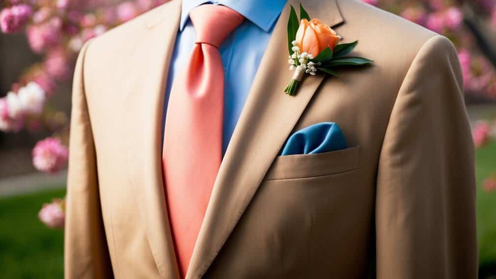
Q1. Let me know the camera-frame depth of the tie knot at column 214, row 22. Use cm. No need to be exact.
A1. ~102 centimetres

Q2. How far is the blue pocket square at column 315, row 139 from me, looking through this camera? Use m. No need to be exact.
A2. ~0.95 metres

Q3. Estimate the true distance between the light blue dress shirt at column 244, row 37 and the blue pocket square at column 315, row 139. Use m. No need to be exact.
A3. ~0.17 metres

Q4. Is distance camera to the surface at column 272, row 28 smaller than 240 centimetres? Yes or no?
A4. yes

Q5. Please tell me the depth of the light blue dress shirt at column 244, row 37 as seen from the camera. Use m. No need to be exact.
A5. ~1.03 metres

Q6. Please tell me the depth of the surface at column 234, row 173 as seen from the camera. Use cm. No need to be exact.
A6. ~95 centimetres

